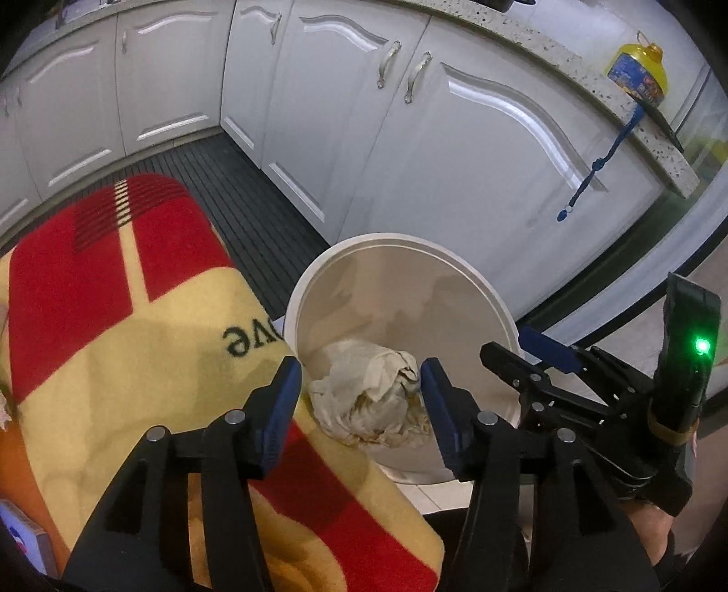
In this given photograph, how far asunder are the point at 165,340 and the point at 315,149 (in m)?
0.67

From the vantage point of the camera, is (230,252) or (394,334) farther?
(230,252)

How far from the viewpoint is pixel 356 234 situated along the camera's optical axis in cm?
70.2

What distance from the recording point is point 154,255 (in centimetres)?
14.5

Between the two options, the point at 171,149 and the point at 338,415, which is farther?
the point at 171,149

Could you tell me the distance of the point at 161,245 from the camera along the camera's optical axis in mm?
151

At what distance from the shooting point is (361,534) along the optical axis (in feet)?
0.34

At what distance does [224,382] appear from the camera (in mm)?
125

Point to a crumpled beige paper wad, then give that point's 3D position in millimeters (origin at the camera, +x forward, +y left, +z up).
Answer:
(364, 401), at (120, -2, -46)

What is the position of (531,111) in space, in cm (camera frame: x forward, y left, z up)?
(27.7, -24.4, 26.4)

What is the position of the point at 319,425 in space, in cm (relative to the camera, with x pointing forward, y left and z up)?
(13.2, 2.1, -6.5)

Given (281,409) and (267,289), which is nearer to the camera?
(281,409)

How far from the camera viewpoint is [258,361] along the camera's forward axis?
0.14 m

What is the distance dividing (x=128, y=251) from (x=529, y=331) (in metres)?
0.30

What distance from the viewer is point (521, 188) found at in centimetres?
35.2

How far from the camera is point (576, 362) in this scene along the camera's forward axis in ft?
0.52

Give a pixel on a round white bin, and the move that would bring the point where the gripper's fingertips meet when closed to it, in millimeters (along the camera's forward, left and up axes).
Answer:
[399,238], offset (190, -47, 103)

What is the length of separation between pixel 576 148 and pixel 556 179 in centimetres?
6.0

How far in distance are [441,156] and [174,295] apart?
45.2 centimetres
